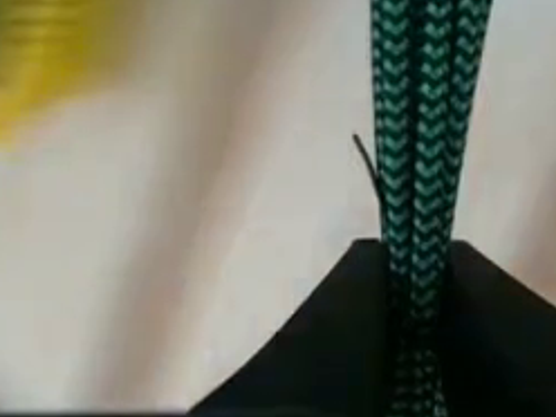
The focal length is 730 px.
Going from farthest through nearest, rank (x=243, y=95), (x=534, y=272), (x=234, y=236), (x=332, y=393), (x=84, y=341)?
1. (x=84, y=341)
2. (x=234, y=236)
3. (x=243, y=95)
4. (x=534, y=272)
5. (x=332, y=393)

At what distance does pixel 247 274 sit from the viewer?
265 millimetres

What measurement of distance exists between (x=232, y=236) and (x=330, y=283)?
17.3 cm

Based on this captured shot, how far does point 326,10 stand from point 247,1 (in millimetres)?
28

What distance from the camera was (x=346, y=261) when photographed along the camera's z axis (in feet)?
0.324

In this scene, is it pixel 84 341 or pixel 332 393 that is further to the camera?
pixel 84 341

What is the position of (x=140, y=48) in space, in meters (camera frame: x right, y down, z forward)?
(-0.048, -0.057, 0.260)

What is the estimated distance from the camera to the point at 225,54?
0.241 metres

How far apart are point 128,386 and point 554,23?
0.746 ft

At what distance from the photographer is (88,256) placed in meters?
0.308

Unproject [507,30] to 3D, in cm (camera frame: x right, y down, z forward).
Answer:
(6.3, -4.9, 19.0)

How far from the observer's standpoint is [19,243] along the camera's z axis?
1.080ft

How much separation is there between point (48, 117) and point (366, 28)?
144mm

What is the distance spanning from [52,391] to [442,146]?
0.305 meters

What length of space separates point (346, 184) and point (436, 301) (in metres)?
0.144

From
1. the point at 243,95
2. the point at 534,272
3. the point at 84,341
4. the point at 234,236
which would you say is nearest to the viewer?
the point at 534,272

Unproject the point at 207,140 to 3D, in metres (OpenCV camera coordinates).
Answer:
(-0.024, -0.024, 0.256)

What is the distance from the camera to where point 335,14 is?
215mm

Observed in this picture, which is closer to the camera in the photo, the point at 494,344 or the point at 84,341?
the point at 494,344

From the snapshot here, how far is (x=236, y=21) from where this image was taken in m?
0.235

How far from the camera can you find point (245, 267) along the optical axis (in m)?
0.265

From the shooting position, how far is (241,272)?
0.267 meters

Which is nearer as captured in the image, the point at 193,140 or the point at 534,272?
the point at 534,272
